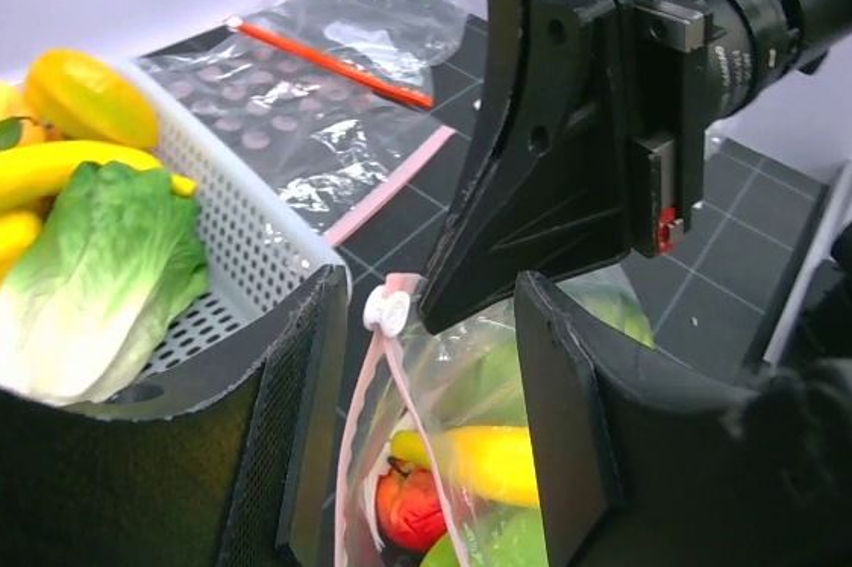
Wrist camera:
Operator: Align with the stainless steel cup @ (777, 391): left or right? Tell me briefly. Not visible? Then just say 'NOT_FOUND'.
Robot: NOT_FOUND
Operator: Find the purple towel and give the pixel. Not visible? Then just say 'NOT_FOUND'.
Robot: NOT_FOUND
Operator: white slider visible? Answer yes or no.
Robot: Yes
